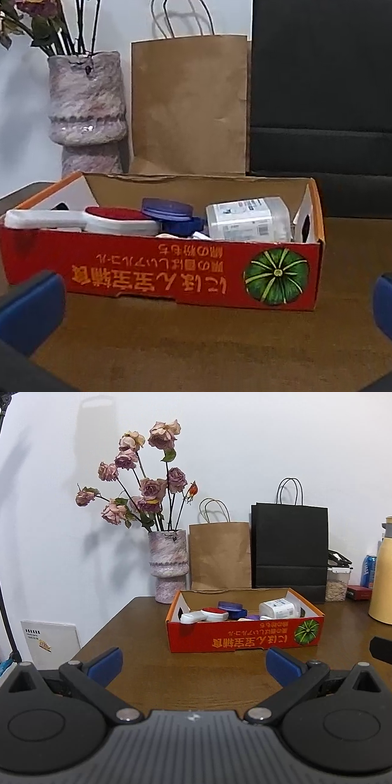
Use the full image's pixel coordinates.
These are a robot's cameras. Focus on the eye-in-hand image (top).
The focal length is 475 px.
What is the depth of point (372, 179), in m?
0.662
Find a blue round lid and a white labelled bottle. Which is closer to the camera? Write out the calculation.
Blue round lid: at (166, 209), depth ≈ 58.8 cm
White labelled bottle: at (249, 219), depth ≈ 47.4 cm
Comparison: 47.4 < 58.8
Answer: white labelled bottle
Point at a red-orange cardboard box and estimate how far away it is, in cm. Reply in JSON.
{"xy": [156, 275], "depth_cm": 43.2}
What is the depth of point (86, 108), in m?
0.724
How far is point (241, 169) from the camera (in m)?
0.732
